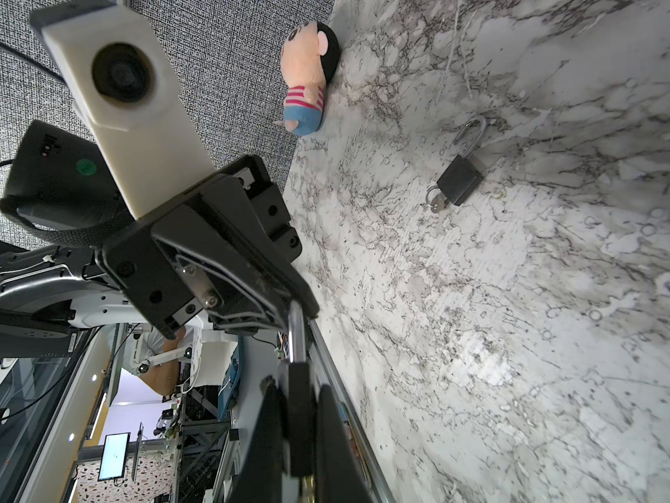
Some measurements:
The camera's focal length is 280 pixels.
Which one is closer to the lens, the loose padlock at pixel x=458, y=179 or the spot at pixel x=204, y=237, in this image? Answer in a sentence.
Of the loose padlock at pixel x=458, y=179 and the spot at pixel x=204, y=237, the camera is closer to the spot at pixel x=204, y=237.
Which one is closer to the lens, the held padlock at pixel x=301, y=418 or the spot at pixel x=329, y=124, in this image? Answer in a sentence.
Of the held padlock at pixel x=301, y=418 and the spot at pixel x=329, y=124, the camera is closer to the held padlock at pixel x=301, y=418.
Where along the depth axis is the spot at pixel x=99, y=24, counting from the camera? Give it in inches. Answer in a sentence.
The spot at pixel x=99, y=24 has a depth from the camera of 3.3 in.
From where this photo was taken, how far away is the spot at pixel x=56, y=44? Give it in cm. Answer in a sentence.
Seen from the camera, the spot at pixel x=56, y=44 lies at a depth of 7.9 cm.
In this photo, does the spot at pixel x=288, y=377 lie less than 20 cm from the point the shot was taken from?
Yes.
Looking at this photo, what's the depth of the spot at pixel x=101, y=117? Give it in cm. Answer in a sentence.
The range from the camera to the spot at pixel x=101, y=117 is 9.3 cm.
